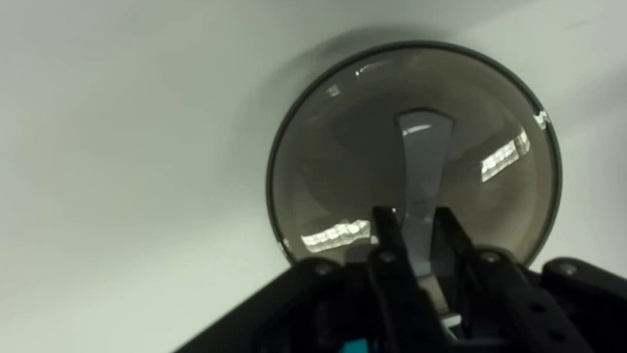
- I'm wondering how far the point at 280,291 is from the point at 427,223. I need it in inches. Roughly is fine. Tell me briefly.
- Best guess: 3 inches.
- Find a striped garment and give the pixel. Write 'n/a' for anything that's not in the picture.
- n/a
- Give the depth of the point at 291,283 relative to the camera. I need it in inches. Roughly is fine. Tell me briefly.
- 4 inches.
- How far is the lid at pixel 347,158 from the point at 280,46 in inches? Roughly is fine. Tell me briefly. Write 'n/a' for anything that's not in the picture.
- Best guess: 2 inches.
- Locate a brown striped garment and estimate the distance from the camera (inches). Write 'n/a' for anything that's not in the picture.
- n/a
